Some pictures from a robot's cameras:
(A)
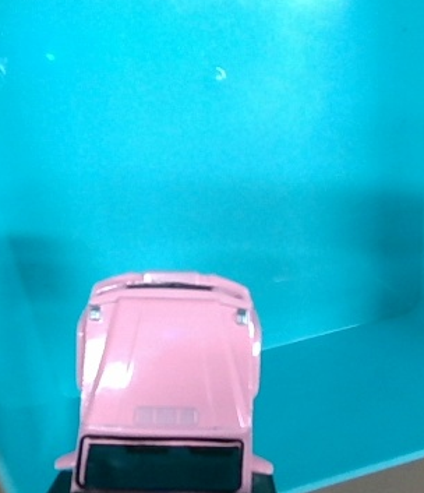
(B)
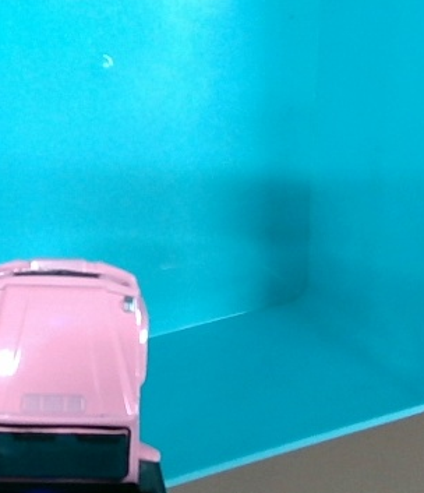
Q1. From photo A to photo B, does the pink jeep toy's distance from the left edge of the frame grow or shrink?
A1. shrink

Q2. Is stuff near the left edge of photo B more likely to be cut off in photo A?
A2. no

